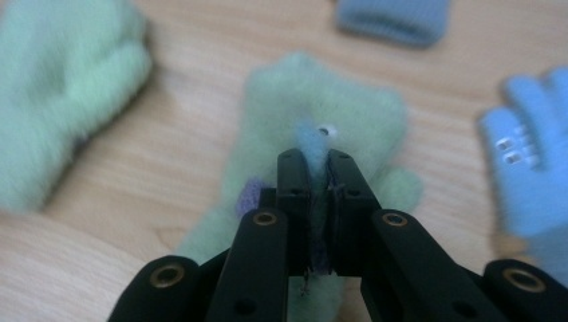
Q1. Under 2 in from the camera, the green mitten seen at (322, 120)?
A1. no

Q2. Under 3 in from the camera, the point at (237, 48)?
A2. no

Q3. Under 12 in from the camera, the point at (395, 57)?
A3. yes

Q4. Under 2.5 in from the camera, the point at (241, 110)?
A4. no

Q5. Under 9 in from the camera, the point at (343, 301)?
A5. yes

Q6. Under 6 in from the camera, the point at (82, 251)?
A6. yes

